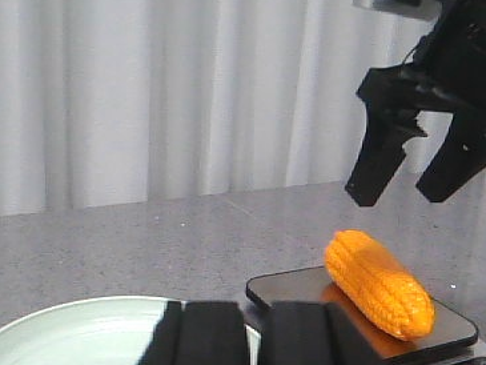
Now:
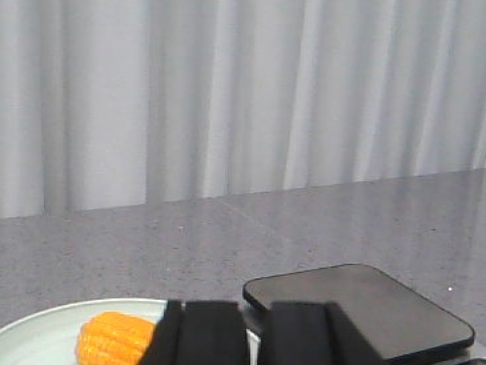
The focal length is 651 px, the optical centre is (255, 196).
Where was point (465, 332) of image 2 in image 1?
[468, 330]
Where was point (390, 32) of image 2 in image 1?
[392, 29]
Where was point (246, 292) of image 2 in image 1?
[249, 289]
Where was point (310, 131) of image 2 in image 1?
[312, 128]
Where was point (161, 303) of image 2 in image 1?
[163, 301]
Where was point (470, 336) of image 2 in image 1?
[474, 334]
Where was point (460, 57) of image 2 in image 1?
hidden
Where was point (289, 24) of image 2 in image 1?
[291, 21]
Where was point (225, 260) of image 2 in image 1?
[227, 258]
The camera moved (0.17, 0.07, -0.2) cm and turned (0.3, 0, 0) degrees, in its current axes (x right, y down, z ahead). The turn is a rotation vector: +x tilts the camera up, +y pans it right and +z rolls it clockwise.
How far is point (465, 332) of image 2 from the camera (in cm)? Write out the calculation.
Match in image 1: (468, 330)
Lens distortion: small
Without the rotation = (468, 330) rotated by (-0.3, 0, 0) degrees = (468, 334)
Parallax in x = 468 − 465 = 3 px, too small to triangulate
Depth ≈ 47.3 cm
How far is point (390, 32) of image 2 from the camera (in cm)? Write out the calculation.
Match in image 1: (392, 29)
Lens distortion: small
Without the rotation = (392, 29) rotated by (-0.3, 0, 0) degrees = (392, 33)
Parallax in x = 392 − 390 = 2 px, too small to triangulate
Depth ≈ 96.3 cm
